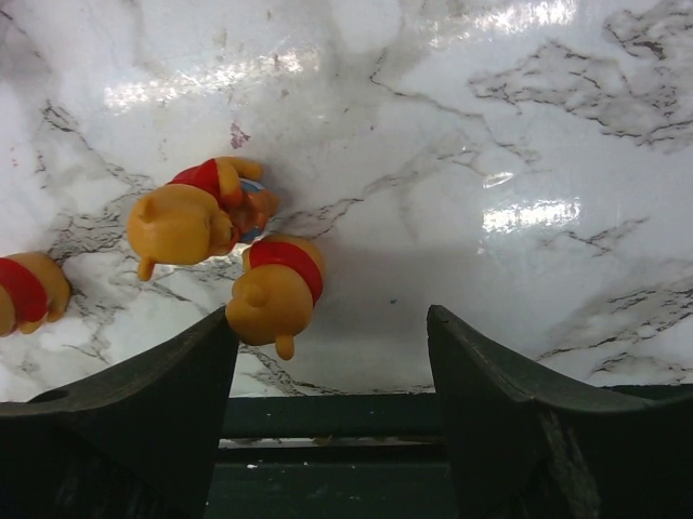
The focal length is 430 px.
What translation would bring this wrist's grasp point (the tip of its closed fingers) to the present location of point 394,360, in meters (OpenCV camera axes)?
(0.024, 0.020, 0.022)

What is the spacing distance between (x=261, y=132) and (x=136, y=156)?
49 mm

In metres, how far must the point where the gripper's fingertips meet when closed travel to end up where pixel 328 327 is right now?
0.022

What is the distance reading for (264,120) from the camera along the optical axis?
146 millimetres

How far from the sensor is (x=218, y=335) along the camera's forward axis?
12.8cm

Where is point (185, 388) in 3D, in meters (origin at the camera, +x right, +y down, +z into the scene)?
(-0.040, 0.031, 0.103)

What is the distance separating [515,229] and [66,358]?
0.655 ft

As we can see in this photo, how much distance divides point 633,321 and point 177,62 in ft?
0.611

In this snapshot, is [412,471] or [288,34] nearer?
[288,34]

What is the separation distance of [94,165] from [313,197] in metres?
0.085

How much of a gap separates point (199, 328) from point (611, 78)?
145mm

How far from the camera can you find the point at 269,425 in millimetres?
191

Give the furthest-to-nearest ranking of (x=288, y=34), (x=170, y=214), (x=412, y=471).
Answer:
(x=412, y=471) → (x=288, y=34) → (x=170, y=214)

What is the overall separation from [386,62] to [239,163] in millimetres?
58

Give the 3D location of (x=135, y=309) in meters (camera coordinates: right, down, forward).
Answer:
(-0.090, 0.020, 0.178)

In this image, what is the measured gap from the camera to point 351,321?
0.550ft

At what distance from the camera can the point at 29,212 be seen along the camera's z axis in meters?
0.169

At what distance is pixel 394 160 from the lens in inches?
5.72

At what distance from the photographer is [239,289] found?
0.400ft

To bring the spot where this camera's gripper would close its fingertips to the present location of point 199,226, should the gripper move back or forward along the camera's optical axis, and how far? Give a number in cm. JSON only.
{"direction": "back", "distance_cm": 3.3}

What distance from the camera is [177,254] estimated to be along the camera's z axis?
0.117 meters

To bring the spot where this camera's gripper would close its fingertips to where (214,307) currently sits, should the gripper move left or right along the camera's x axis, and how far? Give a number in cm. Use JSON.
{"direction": "left", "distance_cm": 4.9}

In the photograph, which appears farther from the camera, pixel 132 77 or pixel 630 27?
pixel 132 77

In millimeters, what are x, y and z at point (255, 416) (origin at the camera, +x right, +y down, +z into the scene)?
(-42, 70, 190)

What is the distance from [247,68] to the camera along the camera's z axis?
141mm

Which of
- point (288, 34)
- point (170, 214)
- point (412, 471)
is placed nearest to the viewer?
point (170, 214)
